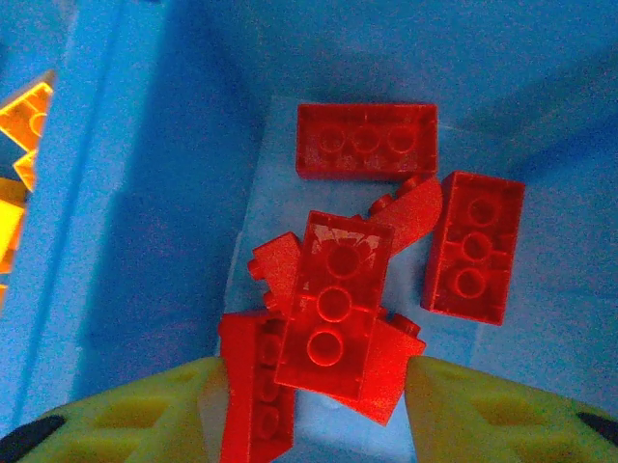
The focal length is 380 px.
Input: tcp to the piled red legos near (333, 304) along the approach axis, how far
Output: 4.5 centimetres
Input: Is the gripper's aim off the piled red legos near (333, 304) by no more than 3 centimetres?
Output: Yes
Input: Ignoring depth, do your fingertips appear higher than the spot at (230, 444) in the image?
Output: Yes
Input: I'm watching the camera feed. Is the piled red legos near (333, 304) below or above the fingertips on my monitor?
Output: Above
